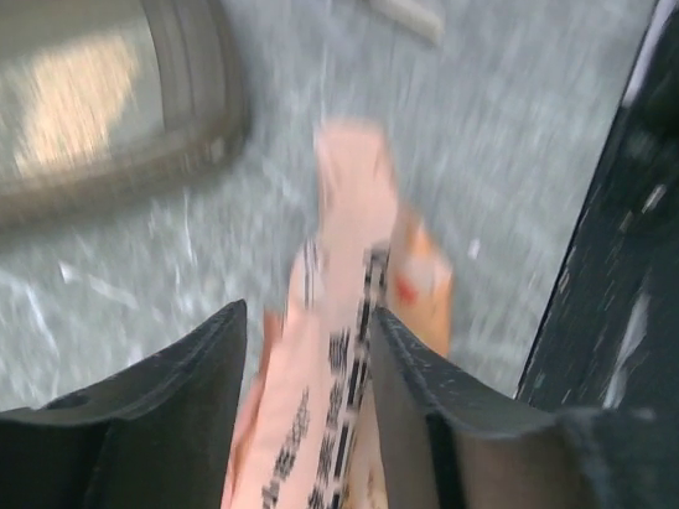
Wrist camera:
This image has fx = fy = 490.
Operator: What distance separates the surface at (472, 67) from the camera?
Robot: Roughly 49.3 centimetres
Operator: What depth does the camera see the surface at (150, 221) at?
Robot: Roughly 47.1 centimetres
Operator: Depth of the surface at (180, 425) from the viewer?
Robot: Roughly 8.4 centimetres
